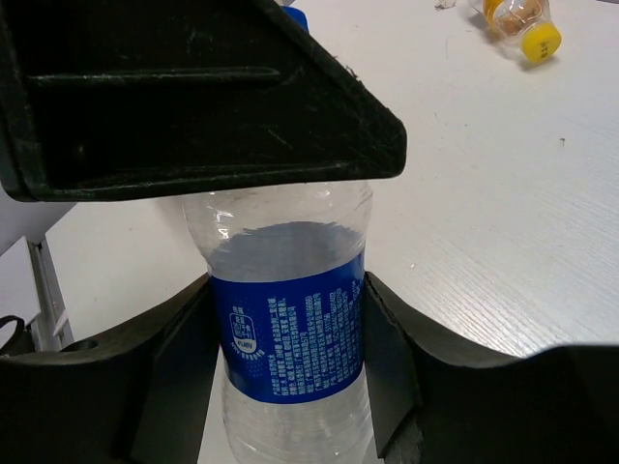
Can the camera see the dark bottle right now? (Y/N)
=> N.
How far from the camera would you say pixel (x=209, y=111) is? Give it in mm. No need to be exact. Say it as you would aloud.
=> Eighty-three millimetres.
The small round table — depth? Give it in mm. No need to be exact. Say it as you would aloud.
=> Not in frame.
Does this frame include the small orange bottle? (Y/N)
=> Y.
How far off is pixel (x=85, y=360) from whoever took this picture? Give it in mm. No need to be exact. Say it as you would aloud.
=> Sixty-two millimetres.
